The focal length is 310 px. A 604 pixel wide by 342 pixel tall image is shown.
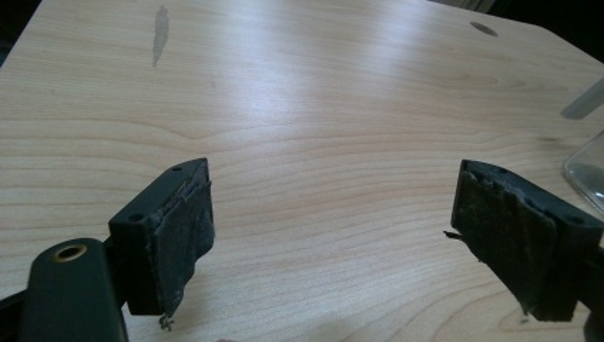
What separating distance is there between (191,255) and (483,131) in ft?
0.837

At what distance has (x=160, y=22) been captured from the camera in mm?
232

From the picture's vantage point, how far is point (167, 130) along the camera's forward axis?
0.160 metres

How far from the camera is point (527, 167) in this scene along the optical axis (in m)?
0.236

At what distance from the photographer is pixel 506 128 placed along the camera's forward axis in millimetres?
270

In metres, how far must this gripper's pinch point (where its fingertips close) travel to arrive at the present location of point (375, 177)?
0.074

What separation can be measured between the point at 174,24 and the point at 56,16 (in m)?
0.073

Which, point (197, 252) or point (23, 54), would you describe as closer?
point (197, 252)

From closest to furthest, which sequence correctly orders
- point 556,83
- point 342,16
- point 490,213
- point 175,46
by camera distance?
point 490,213 → point 175,46 → point 342,16 → point 556,83

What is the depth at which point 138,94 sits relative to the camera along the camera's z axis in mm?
172

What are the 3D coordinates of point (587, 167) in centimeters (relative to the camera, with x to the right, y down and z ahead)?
(22.0, -0.3, 23.6)

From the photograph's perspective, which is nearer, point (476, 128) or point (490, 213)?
point (490, 213)

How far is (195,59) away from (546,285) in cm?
21.7

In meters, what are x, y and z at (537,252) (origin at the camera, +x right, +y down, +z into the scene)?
(0.052, 0.018, 0.068)

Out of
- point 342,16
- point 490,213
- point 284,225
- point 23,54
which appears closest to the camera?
point 490,213

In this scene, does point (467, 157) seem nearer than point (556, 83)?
Yes

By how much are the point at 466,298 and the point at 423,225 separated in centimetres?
3.9

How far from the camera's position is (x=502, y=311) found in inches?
5.55

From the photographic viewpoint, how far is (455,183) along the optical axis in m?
0.197

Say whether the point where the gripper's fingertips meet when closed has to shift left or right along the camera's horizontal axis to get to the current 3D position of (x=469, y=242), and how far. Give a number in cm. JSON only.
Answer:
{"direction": "right", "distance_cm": 4.0}

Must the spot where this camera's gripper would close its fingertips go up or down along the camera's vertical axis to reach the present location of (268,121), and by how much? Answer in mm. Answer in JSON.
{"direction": "up", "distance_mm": 37}

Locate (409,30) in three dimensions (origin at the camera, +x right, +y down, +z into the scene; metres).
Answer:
(0.133, -0.174, 0.382)

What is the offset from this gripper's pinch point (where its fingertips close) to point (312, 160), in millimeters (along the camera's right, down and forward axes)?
(-4, -14, 61)

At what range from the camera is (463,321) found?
0.132 metres

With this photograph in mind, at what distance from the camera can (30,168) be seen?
125 mm

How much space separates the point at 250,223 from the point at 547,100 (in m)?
0.383

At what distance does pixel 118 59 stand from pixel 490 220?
0.693 ft
